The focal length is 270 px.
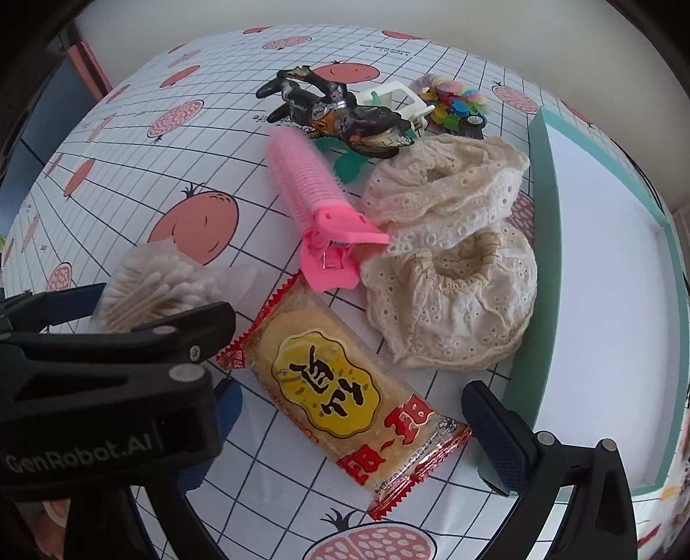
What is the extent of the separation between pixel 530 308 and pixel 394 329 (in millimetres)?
70

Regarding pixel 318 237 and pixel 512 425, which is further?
pixel 318 237

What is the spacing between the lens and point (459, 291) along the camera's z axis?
0.107m

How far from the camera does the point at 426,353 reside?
0.376 feet

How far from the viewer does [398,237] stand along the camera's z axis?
0.365ft

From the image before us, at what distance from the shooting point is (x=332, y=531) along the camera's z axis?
0.095 m

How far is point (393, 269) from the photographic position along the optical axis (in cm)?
11.8

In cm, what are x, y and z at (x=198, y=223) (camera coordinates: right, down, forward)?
(-9.8, -5.2, 14.6)

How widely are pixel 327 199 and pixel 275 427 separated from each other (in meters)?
0.110

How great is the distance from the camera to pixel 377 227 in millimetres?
113

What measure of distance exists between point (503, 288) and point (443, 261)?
31mm

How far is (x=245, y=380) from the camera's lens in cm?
11.9

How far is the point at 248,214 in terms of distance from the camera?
146mm

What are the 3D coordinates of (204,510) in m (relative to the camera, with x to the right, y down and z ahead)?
(-0.080, 0.114, 0.096)

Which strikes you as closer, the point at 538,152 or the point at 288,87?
the point at 288,87

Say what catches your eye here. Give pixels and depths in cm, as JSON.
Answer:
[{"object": "snack packet", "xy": [340, 392], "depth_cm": 10.2}]

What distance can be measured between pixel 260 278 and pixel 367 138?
0.312 ft
